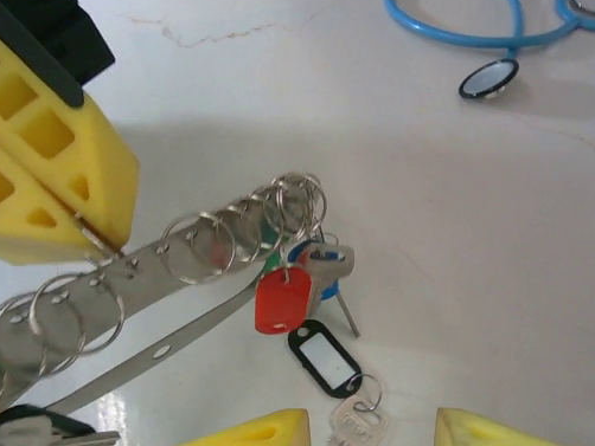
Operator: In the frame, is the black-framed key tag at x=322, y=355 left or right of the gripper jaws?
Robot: left
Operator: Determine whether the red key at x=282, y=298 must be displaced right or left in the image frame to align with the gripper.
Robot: right
